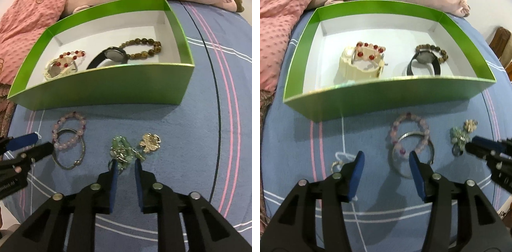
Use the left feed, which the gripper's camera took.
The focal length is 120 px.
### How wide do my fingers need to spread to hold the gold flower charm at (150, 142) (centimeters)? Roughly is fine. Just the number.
2

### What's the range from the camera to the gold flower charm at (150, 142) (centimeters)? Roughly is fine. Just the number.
13

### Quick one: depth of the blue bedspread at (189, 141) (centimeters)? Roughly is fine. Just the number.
13

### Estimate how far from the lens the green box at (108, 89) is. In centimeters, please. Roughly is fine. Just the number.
12

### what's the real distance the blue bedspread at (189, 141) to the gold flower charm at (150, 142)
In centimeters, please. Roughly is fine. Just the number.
5

